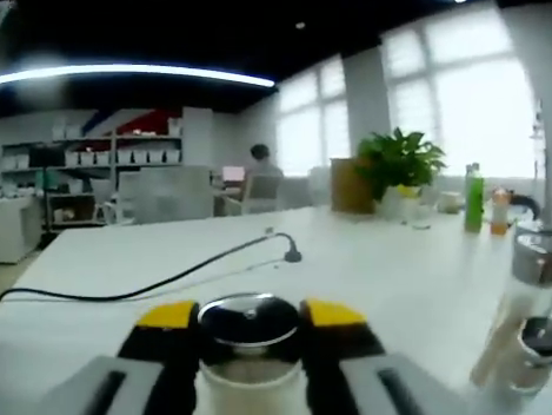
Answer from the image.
Distance from camera to the bench located at (386, 268): does it exceed 0.6 feet?
yes
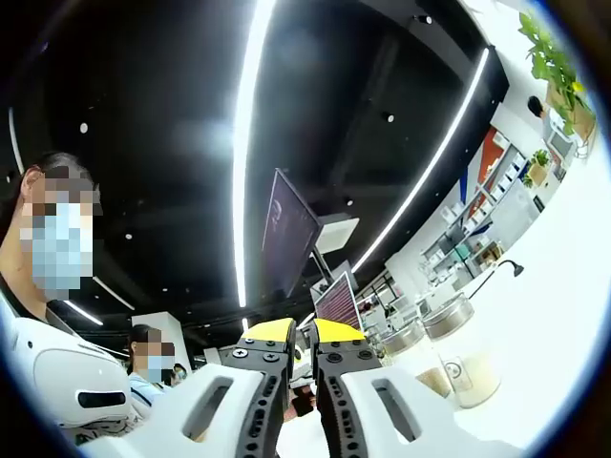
Distance from camera to the monitor located at (288, 234): does it exceed 4.4 feet?
no
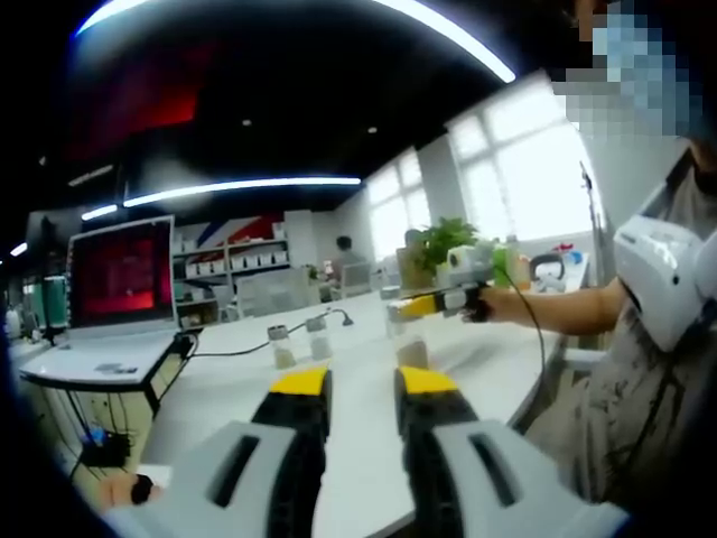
Distance from camera to the ceiling light strips located at (242, 184): does it exceed 8 feet?
yes
